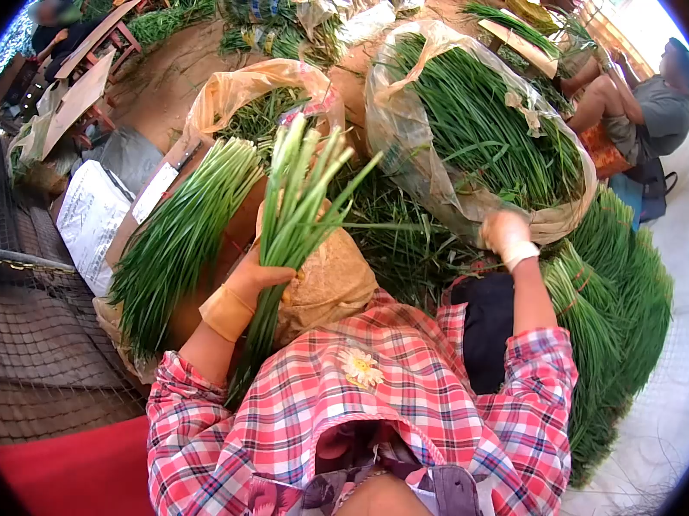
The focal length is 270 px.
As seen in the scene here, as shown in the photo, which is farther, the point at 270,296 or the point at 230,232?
the point at 230,232

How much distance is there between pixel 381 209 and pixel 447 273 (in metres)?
0.27

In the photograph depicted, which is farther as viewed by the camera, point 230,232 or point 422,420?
point 230,232

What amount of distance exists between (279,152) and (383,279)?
492 mm

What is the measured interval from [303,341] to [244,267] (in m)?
0.12

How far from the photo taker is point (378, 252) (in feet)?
2.40

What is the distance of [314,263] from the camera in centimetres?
42.2

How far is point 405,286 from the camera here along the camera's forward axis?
2.392ft

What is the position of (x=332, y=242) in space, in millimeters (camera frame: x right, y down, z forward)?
(-21, -26, 446)

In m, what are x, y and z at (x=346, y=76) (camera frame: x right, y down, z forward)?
(0.010, -0.725, 0.876)

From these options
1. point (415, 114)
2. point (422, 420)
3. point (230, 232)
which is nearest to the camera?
point (422, 420)

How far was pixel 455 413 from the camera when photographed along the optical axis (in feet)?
0.70

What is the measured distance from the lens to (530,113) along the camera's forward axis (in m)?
0.40

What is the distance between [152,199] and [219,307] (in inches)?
17.38

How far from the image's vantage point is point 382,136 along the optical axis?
60.8cm

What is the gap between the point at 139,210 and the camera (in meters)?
0.52

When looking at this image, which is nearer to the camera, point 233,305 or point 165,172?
point 233,305

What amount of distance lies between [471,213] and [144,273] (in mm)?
733

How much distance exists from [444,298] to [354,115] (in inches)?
26.86

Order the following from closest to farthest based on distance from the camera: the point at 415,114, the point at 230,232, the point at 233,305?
the point at 233,305
the point at 415,114
the point at 230,232

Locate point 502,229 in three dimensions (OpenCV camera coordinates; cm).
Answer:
(24.6, -4.4, 35.8)

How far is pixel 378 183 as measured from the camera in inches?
31.71

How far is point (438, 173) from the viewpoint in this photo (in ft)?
1.63
